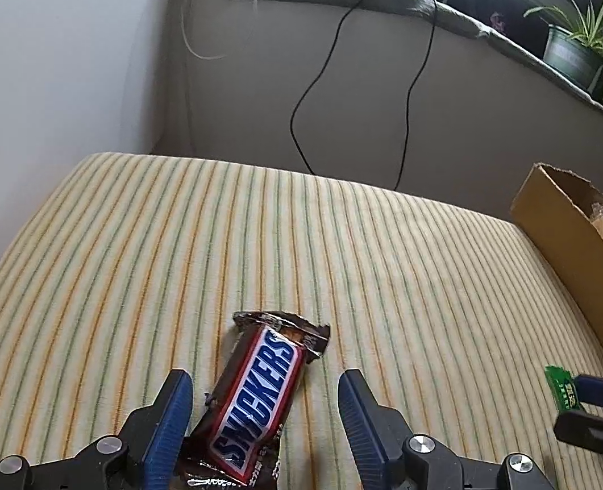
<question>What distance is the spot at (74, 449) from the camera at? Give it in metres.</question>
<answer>0.09 m.</answer>
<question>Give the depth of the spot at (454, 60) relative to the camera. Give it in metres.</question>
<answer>0.48 m.</answer>
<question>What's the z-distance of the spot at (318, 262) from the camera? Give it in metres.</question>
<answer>0.19 m.</answer>
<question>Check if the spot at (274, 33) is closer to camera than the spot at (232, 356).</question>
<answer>No.</answer>
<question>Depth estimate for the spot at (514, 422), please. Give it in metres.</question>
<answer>0.14 m.</answer>
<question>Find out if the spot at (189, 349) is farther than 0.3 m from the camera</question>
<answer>No.</answer>
